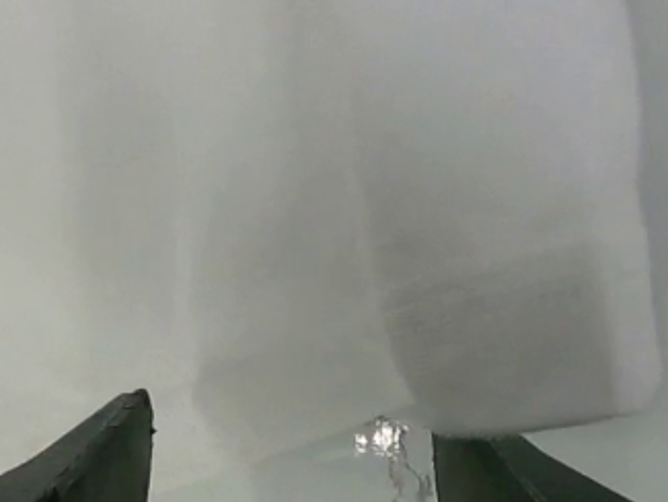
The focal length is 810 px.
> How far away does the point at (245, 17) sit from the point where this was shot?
about 0.15 m
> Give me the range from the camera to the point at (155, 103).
about 0.16 m
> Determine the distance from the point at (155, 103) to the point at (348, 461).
about 0.08 m
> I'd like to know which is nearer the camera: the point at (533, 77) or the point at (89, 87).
the point at (533, 77)
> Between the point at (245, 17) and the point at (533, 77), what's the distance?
about 0.05 m
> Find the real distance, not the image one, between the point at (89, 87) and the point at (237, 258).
about 0.05 m
